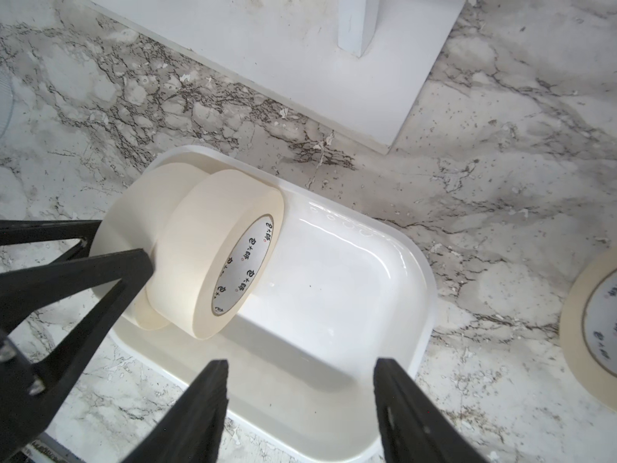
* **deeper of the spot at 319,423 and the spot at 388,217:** spot at 388,217
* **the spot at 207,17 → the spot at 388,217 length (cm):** 26.5
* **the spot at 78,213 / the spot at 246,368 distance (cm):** 24.6
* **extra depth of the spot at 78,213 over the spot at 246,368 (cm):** 4.5
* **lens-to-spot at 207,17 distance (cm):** 26.1
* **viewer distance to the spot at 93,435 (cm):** 26.0
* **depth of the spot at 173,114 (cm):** 27.4
